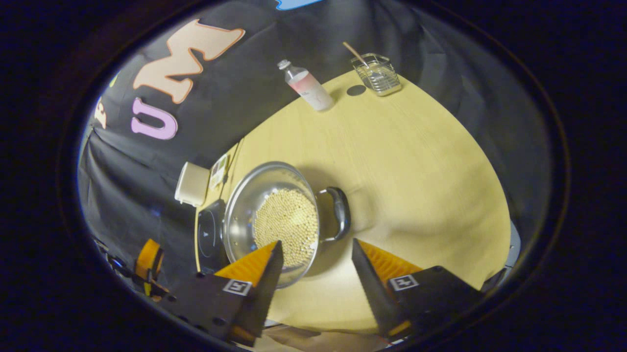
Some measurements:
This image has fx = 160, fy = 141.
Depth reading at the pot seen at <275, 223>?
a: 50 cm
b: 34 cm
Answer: b
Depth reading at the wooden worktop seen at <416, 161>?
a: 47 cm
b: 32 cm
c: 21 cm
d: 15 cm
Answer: c
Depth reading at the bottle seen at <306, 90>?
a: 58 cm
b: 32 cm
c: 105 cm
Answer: b
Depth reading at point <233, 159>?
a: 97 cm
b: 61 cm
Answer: b
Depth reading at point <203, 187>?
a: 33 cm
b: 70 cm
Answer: b
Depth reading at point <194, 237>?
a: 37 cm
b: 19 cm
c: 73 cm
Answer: c
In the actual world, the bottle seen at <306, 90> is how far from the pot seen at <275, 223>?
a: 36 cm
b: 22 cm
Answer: a
